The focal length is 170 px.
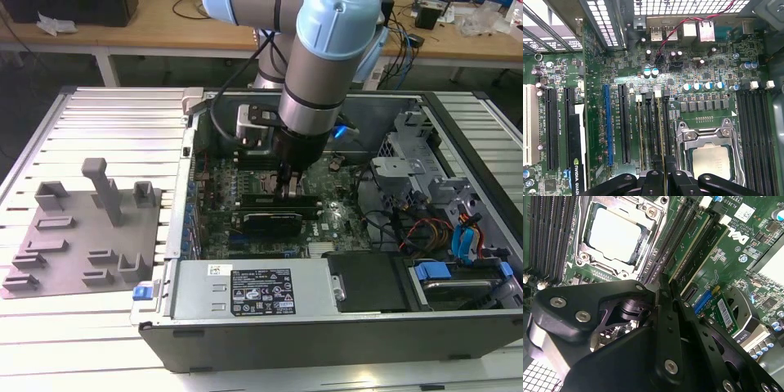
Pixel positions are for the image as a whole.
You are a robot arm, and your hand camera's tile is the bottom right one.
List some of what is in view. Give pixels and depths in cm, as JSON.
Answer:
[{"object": "socket", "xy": [617, 233], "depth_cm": 15.7}, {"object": "green stick", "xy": [687, 248], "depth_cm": 15.2}]

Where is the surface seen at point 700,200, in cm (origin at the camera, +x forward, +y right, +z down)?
(12.7, 3.6, -7.0)

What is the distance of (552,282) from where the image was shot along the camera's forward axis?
194mm

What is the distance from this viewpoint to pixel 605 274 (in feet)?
0.629

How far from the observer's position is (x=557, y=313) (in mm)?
69

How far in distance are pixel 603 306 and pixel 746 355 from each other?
89 millimetres

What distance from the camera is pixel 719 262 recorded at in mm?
171

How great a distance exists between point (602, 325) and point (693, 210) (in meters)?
0.120

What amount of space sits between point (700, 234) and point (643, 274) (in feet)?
0.229

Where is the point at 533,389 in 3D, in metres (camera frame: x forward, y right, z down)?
(0.412, -0.292, 0.232)

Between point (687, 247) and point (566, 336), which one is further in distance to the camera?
point (687, 247)

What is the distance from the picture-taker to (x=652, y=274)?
7.23 inches

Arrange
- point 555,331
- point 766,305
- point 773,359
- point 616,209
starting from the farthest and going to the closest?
point 773,359 → point 766,305 → point 616,209 → point 555,331

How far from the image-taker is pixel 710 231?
0.147 meters

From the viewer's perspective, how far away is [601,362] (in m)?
0.063

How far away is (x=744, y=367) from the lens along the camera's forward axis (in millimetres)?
94

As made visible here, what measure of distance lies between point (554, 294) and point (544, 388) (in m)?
0.452

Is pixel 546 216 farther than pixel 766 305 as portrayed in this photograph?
No
